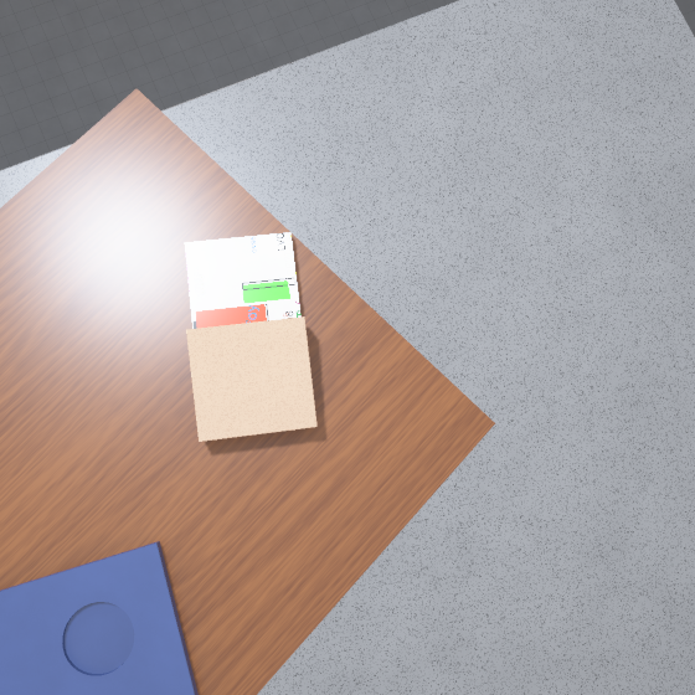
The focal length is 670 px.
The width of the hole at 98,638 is 2 inches.
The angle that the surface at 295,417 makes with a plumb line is 82°.
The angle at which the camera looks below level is 80°.
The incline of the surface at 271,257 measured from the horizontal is 0°.
